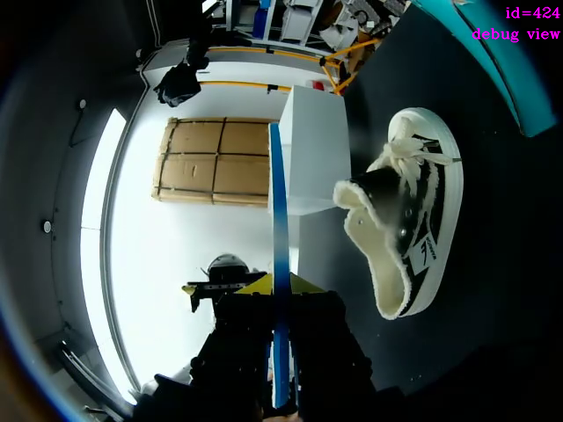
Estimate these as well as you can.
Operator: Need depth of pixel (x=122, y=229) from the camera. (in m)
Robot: I'd estimate 1.36 m.
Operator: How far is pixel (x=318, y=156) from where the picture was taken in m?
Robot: 0.38 m, roughly.
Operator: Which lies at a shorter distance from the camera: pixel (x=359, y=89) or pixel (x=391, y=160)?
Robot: Going with pixel (x=391, y=160).
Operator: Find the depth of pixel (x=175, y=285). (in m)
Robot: Depth: 1.39 m.
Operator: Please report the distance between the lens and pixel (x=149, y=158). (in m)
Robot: Maybe 1.50 m.
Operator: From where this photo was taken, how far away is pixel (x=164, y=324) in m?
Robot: About 1.29 m.
